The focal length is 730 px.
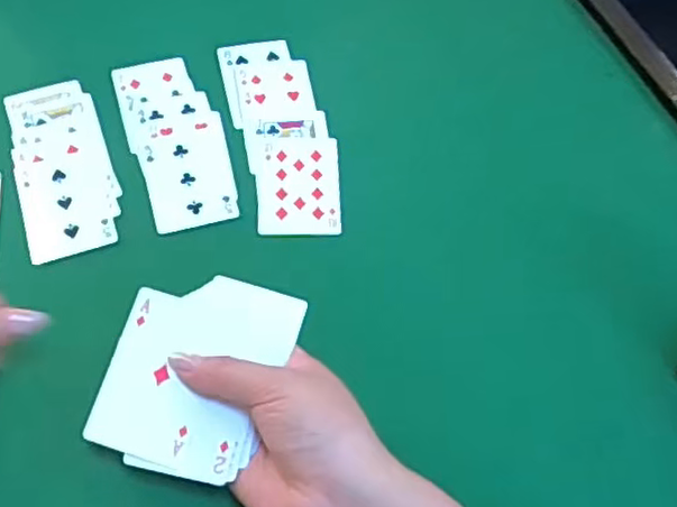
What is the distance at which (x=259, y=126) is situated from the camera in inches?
21.65

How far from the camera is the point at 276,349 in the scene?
0.40m

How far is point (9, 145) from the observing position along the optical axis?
530 mm

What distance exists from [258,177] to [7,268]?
18.0cm

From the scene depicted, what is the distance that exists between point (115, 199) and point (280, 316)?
0.578ft

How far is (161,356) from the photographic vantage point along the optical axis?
15.66 inches

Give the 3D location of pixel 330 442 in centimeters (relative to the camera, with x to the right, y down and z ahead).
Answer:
(-0.4, 8.8, 34.1)

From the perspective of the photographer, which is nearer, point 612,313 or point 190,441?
point 190,441

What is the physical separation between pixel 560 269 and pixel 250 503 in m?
0.27

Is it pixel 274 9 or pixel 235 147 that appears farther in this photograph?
pixel 274 9

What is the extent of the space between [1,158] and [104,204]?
91 millimetres

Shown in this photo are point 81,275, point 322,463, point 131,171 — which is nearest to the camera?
point 322,463

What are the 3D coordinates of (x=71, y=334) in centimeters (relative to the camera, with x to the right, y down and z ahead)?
(-16.4, 5.0, 44.1)

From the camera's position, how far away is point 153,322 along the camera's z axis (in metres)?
0.40

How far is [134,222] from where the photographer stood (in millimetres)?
497

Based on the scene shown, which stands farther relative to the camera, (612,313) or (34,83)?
(34,83)

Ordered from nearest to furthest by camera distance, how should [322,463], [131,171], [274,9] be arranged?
[322,463], [131,171], [274,9]

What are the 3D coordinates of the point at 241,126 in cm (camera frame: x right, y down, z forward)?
(-7.3, -9.6, 55.0)

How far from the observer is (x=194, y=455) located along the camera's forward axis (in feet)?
1.24

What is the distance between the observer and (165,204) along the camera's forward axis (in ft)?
1.66

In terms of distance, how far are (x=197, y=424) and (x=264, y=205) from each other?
0.18 metres

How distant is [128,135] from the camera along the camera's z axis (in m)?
0.54

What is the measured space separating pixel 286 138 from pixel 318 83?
0.216 feet
